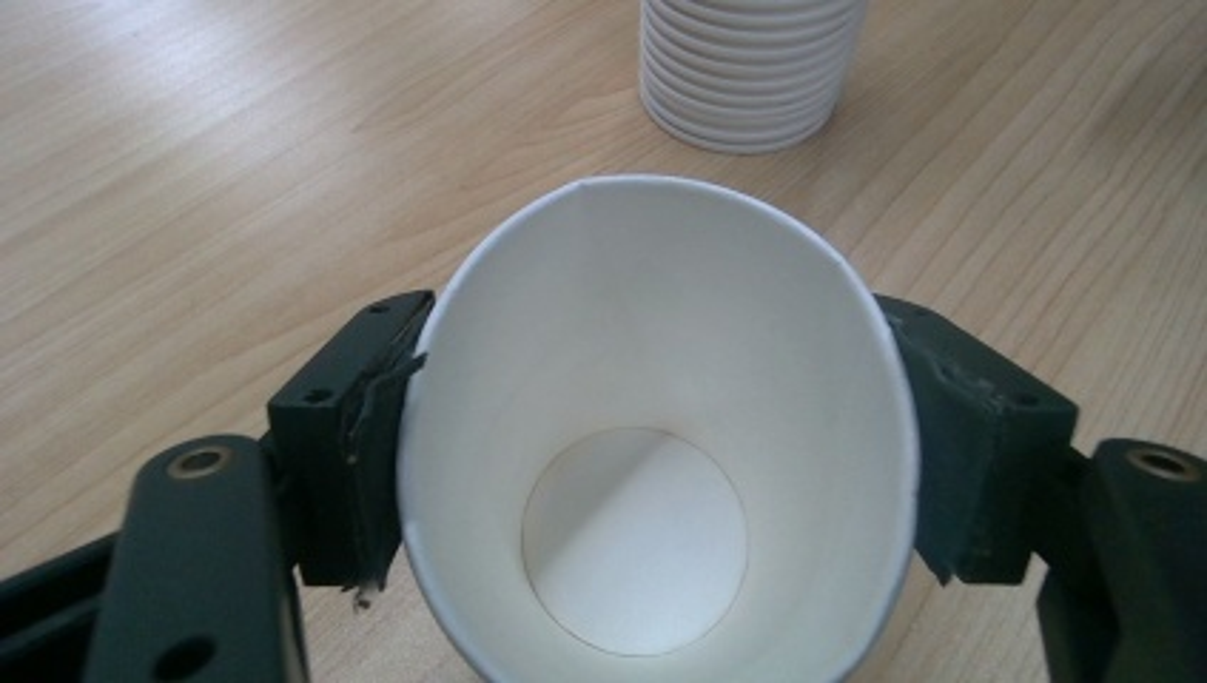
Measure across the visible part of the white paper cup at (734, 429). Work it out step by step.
Real span ≈ 6.8 cm
Edge pixels: (402, 429), (915, 429)
Span in pixels = 915 − 402 = 513 px
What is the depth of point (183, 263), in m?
0.202
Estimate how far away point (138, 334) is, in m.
0.189
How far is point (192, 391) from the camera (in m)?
0.178
